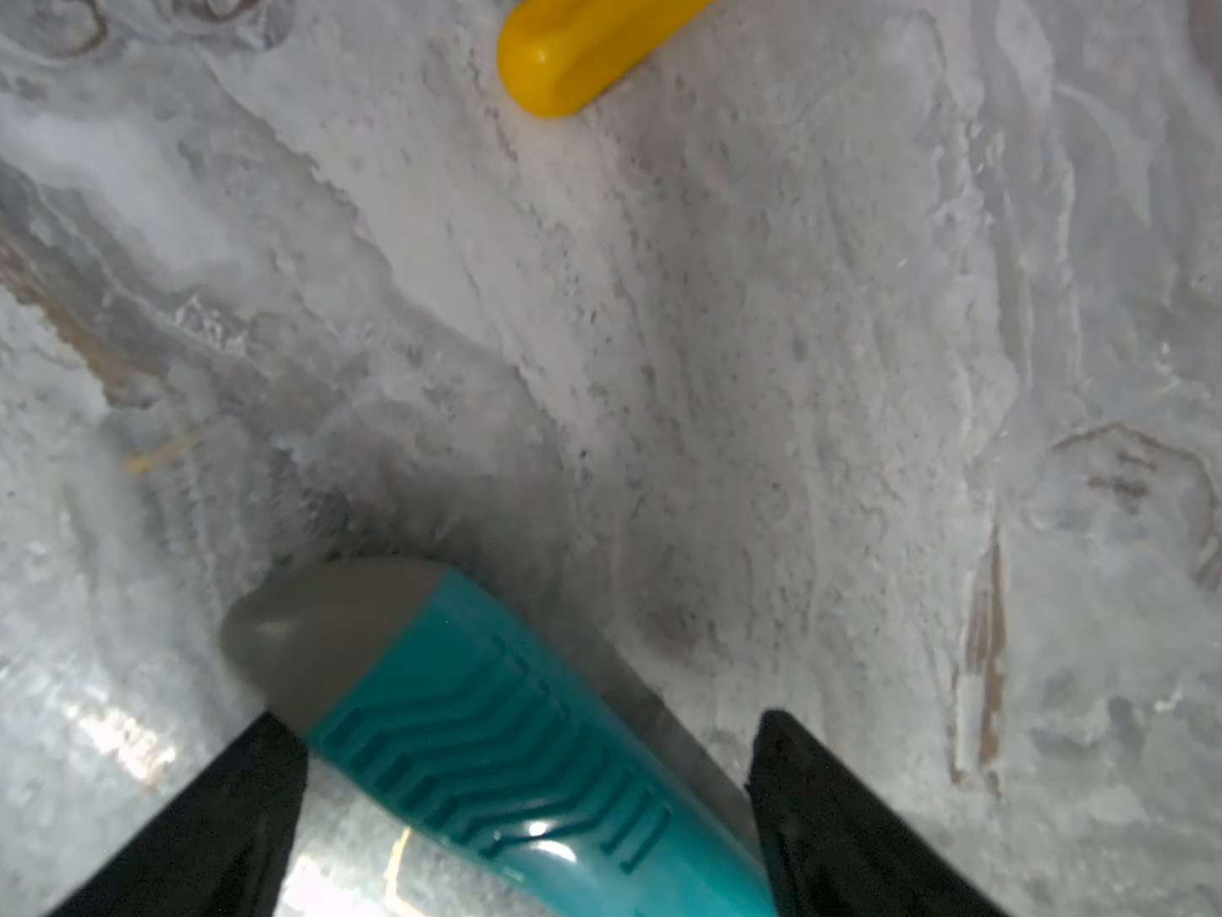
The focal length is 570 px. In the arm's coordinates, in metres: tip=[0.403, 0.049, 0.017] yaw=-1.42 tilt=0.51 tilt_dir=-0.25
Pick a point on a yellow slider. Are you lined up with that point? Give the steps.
Yellow slider: pixel (604, 10)
Spot straight below the gripper: (531, 751)
Error right in the picture ~ 0.011 m
Error up in the picture ~ 0.113 m
Picture right, in the arm's axes = (cos(yaw), sin(yaw)) = (cos(-1.42), sin(-1.42)) = (0.150, -0.989)
Picture up, in the arm's axes = (-sin(yaw), cos(yaw)) = (0.989, 0.150)
Move = error right * picture right + error up * picture up = 0.011 * (0.150, -0.989) + 0.113 * (0.989, 0.150) = (0.113, 0.006) m
Target = tip + move = (0.403, 0.049) + (0.113, 0.006) = (0.516, 0.055) m
Distance to move = sqrt(0.113**2 + 0.006**2) = 0.113 m
Lined up (within 0.02 m)? 0.113 >= 0.02, so no
